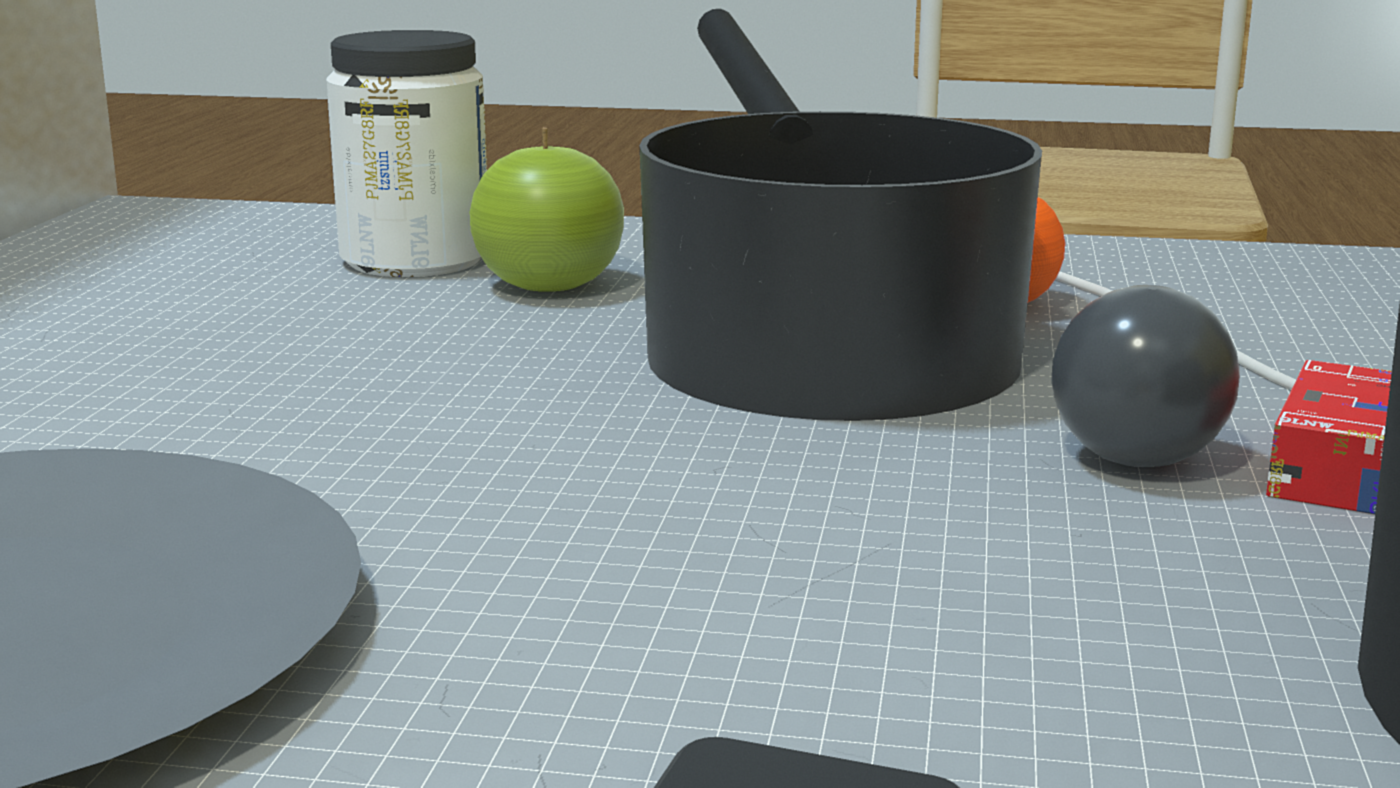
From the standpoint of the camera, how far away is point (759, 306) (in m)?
0.654

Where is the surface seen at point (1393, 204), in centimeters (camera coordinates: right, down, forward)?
(165.7, -45.3, 397.9)

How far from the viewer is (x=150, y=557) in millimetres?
530

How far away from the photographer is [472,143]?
86.1 cm

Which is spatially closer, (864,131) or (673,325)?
(673,325)

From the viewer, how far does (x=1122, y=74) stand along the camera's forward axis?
2.151m

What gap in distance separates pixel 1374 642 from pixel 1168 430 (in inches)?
5.80

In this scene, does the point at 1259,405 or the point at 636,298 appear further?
the point at 636,298

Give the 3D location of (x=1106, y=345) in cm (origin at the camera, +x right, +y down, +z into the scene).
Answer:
(14.3, -1.7, 58.6)

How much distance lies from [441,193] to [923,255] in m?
0.307

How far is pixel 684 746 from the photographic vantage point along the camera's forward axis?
417mm

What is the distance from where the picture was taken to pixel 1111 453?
0.600 m

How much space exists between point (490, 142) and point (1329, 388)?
4.245 metres

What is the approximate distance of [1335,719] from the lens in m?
0.444

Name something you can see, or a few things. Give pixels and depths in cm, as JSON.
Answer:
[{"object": "ball", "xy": [1145, 376], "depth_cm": 57.8}, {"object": "jar", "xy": [406, 150], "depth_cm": 84.0}]

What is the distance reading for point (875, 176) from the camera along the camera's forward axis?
0.792m

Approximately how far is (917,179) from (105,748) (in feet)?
1.611

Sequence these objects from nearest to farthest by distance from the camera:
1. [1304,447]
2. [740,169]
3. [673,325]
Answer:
[1304,447]
[673,325]
[740,169]
